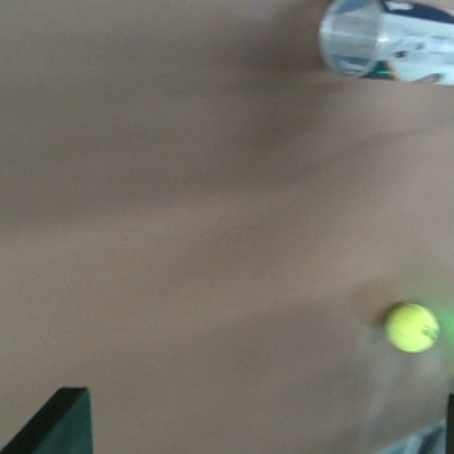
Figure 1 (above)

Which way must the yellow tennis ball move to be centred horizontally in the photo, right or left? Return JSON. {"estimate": "left"}
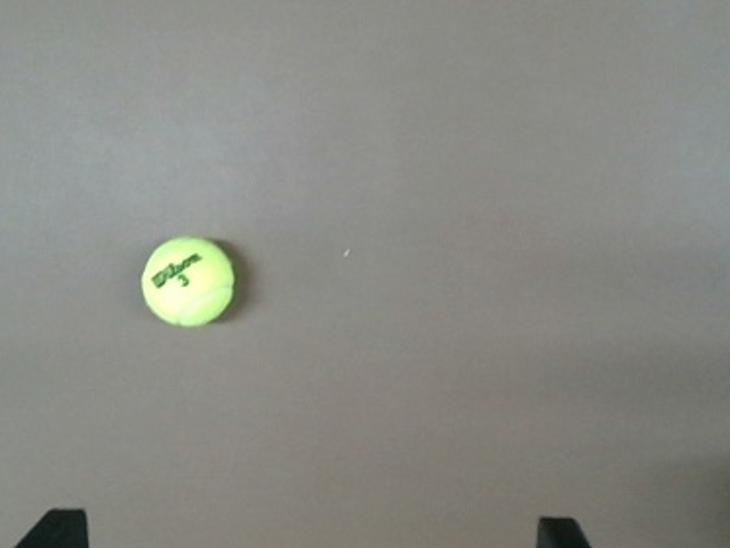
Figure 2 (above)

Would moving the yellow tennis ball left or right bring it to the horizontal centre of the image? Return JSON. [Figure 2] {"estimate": "right"}
